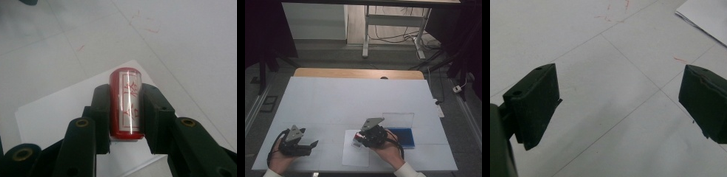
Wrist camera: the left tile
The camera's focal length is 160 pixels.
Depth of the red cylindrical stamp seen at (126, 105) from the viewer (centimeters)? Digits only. 9.2
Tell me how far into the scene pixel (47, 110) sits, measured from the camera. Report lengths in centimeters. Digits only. 16.8
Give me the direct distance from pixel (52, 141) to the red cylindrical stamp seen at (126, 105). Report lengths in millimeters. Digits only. 102
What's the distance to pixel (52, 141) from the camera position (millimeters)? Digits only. 154
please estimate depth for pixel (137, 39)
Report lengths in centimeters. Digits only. 22.0
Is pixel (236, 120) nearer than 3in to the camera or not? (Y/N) N
